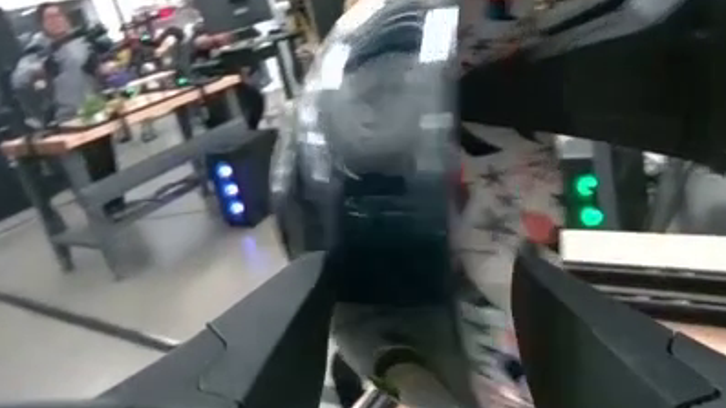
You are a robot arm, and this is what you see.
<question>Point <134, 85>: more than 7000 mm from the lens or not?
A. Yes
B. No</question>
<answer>B. No</answer>
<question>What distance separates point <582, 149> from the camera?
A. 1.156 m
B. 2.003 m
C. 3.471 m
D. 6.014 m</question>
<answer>B. 2.003 m</answer>
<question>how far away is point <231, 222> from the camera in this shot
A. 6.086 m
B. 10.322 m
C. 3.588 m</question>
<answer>C. 3.588 m</answer>
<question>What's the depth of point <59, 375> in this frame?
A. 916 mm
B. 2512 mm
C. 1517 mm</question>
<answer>B. 2512 mm</answer>
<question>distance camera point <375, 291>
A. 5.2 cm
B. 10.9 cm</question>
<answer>B. 10.9 cm</answer>
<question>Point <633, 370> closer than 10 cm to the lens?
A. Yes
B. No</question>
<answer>A. Yes</answer>
